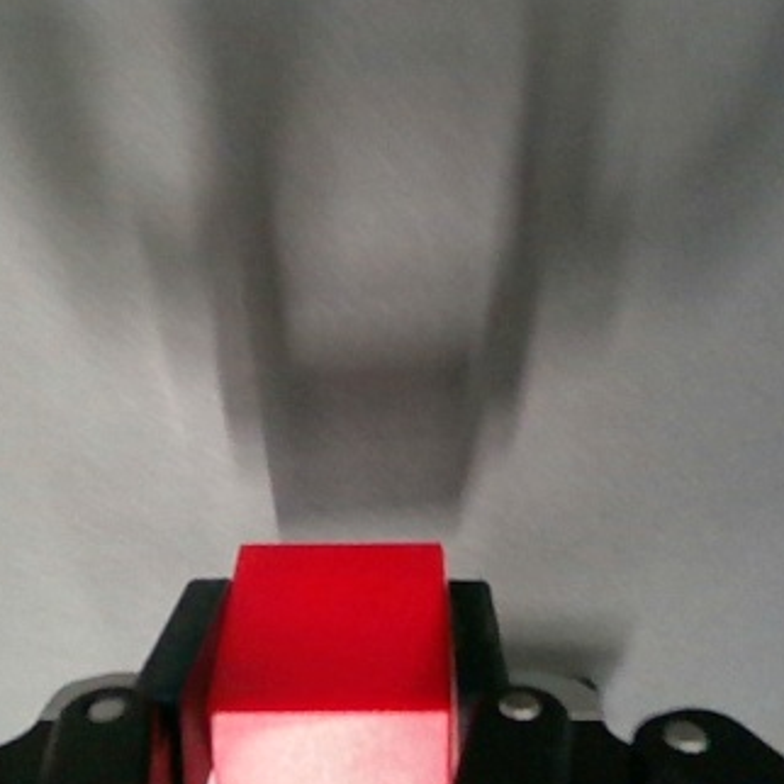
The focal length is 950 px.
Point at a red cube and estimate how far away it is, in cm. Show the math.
Pixel: (332, 695)
Endpoints: (210, 704), (453, 701)
Size in pixels = √((453 − 210)² + (704 − 701)²) = 243 px
Real size ≈ 3.3 cm
Distance = focal length × real size ÷ size in pixels = 950 × 3.3 ÷ 243 = 12.9 cm
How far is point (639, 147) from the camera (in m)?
0.142
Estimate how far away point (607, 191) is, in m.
0.147
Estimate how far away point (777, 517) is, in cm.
19.6
